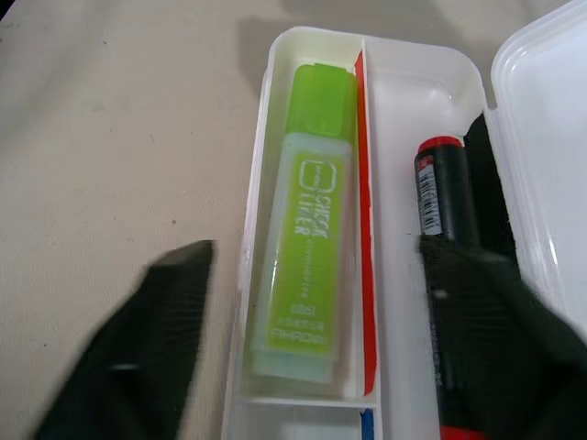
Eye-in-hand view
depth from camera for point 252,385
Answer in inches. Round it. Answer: Approximately 4 in
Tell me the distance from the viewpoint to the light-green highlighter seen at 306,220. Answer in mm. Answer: Approximately 114 mm
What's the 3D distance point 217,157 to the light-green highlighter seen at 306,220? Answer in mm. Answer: Approximately 52 mm
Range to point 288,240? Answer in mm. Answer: Approximately 112 mm
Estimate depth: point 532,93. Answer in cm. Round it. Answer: Approximately 14 cm
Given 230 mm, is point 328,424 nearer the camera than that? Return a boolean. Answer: True
